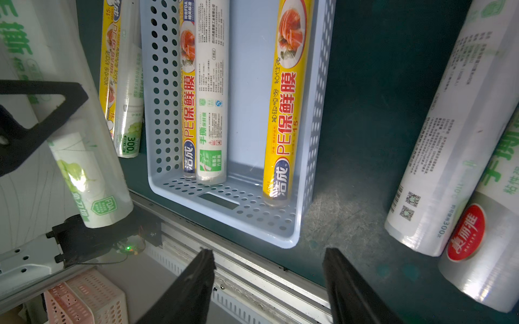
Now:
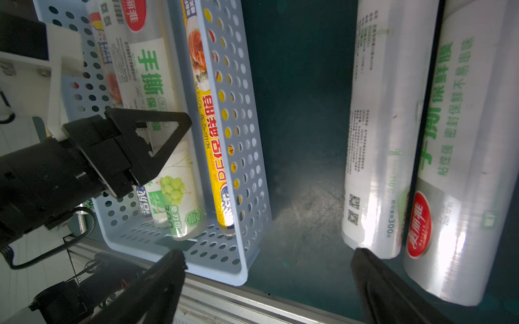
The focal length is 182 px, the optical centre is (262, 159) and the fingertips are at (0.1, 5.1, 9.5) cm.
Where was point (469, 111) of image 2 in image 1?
out of view
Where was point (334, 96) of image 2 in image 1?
[405, 103]
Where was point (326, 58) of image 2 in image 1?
[409, 64]
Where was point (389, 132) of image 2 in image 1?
[467, 145]
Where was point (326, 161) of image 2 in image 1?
[381, 160]
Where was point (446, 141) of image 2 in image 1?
out of view
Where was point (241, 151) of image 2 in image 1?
[308, 132]
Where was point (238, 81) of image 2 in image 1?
[322, 66]
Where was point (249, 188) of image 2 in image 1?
[307, 167]
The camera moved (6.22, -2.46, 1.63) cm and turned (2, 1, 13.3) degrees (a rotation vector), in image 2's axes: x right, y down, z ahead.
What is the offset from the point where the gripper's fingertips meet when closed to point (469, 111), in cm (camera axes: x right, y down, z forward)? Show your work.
Same point in image 1: out of view, so can't triangulate
Depth ≈ 11.0 cm
Right of the camera ≈ 12.5 cm
Down from the camera ≈ -2.7 cm
From the fingertips = (right, down, depth) - fingertips = (12.5, -2.7, 11.0) - (0.1, 5.1, 9.5) = (12.4, -7.8, 1.5) cm
Between the fingers? no
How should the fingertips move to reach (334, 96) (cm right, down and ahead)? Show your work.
Same point in image 1: (405, 103)
Lens distortion: small
Corrected for the turn = (405, 103) rotated by (-2, -1, -13.3) degrees = (383, 80)
Shift in x = 383 - 334 = 49 px
Pixels from centre = 383 - 262 = 121 px
Depth = (focal length * move right - pixels from centre * move ahead) / shift = (182 * 6.22 - 121 * 1.63) / 49 = (1132.04 - 197.23) / 49 = 934.81 / 49 = 19.1 cm
Right of the camera ≈ 7.5 cm
Down from the camera ≈ -6.1 cm
From the fingertips = (right, down, depth) - fingertips = (7.5, -6.1, 19.1) - (0.1, 5.1, 9.5) = (7.4, -11.2, 9.6) cm
Between the fingers? no
